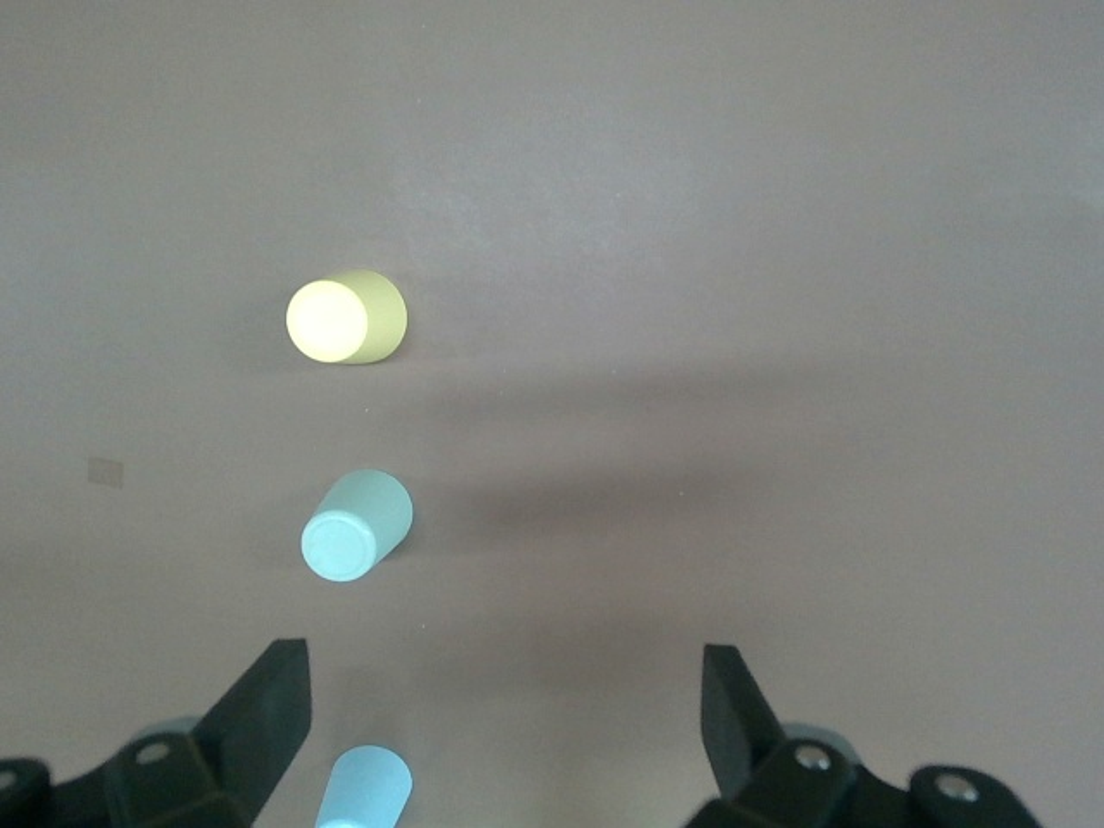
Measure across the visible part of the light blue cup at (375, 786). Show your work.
Real size ~ 7.8 cm
Opposite edges: (326, 786), (411, 786)
Apparent size = 411 - 326 = 85 px
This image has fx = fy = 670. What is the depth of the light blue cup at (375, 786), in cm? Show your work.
Depth = focal length * real size / apparent size = 670 * 7.8 / 85 = 61.5 cm
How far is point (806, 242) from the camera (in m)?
0.525
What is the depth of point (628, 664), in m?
0.595
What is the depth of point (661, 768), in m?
0.615
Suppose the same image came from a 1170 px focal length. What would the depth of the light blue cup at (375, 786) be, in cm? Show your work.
Depth = focal length * real size / apparent size = 1170 * 7.8 / 85 = 107.4 cm
